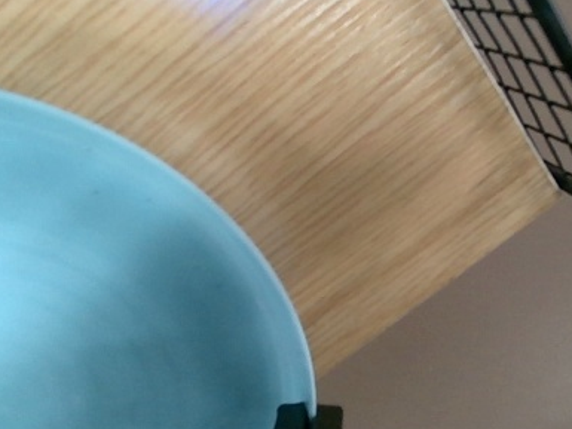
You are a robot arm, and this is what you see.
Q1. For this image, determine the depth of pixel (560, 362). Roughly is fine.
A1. 37 cm

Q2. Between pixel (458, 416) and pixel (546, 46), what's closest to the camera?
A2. Pixel (546, 46)

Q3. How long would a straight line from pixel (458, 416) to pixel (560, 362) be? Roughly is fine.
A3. 8 cm

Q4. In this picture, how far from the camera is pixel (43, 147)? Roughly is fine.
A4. 14 cm

